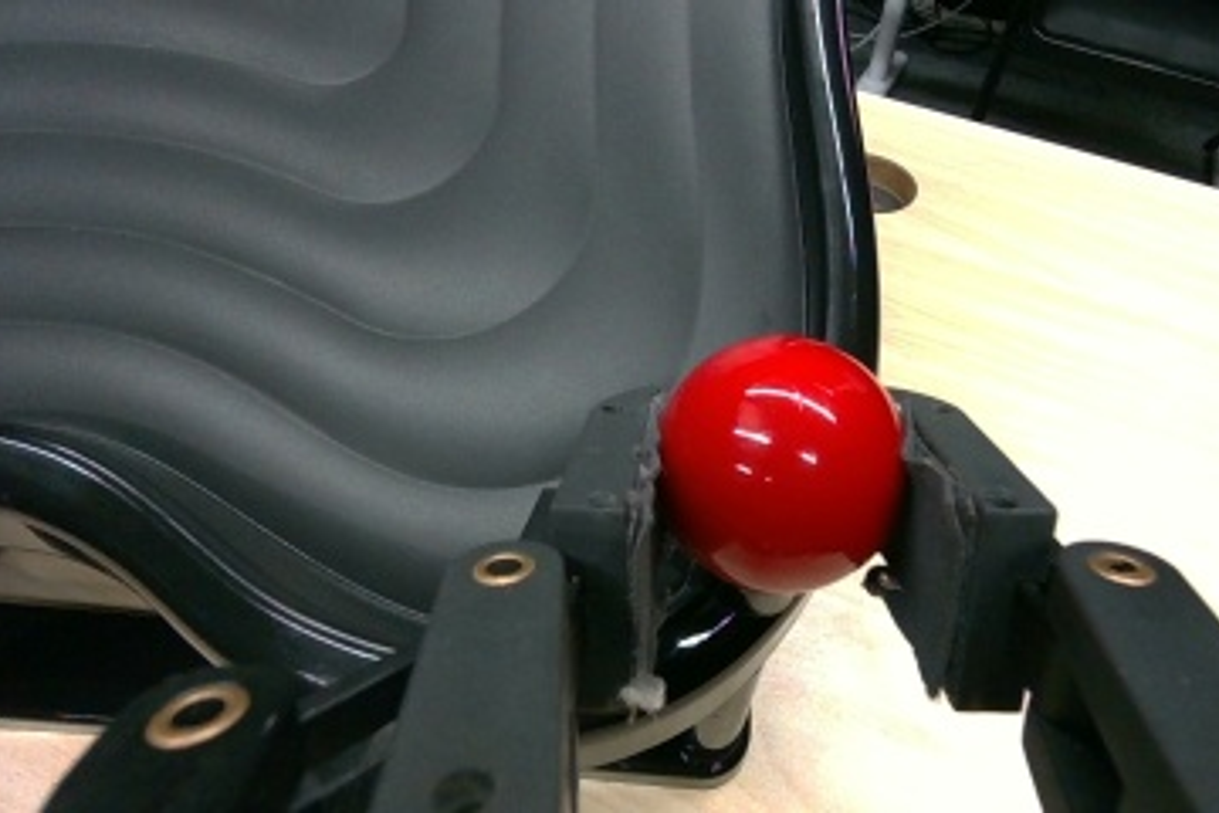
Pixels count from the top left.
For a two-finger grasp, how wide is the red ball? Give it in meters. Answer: 0.029 metres.
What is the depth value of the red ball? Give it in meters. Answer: 0.089 metres.
